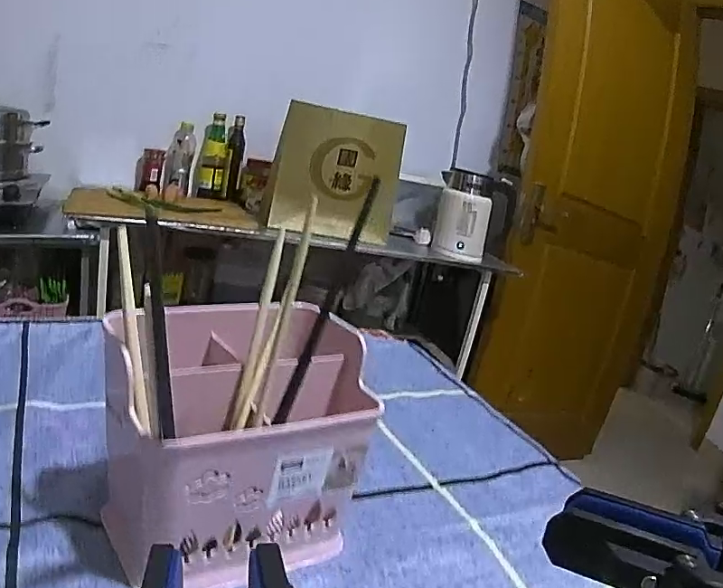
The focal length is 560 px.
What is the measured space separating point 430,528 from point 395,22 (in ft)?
5.494

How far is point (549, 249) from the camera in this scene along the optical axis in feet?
5.537

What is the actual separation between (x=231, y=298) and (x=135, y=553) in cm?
135.9

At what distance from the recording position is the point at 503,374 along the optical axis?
5.751 ft

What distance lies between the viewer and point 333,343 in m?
0.359

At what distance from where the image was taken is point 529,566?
1.214 feet

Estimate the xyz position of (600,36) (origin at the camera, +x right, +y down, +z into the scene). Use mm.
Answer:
(799, -842, 1527)

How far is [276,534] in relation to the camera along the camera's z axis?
0.990 feet

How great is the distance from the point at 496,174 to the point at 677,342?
2455mm

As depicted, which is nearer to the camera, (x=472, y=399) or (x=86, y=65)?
(x=472, y=399)

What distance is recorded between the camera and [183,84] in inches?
58.98

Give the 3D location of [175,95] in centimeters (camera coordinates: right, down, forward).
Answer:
(-50.1, -60.2, 149.9)

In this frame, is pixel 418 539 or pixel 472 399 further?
pixel 472 399

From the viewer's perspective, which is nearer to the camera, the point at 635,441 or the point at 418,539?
the point at 418,539

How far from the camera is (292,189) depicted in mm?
1283

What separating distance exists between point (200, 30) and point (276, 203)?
651mm

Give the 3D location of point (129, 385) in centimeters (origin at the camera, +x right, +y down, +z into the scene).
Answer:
(-11.1, 4.3, 24.8)

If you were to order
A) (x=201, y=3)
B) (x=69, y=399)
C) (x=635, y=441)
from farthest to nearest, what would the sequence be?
(x=635, y=441), (x=201, y=3), (x=69, y=399)

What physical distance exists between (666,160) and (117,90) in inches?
73.07

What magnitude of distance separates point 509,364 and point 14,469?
161.0cm

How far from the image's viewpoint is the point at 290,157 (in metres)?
1.257

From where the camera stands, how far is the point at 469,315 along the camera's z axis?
62.74 inches

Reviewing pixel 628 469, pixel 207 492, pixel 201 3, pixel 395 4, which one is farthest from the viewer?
pixel 628 469
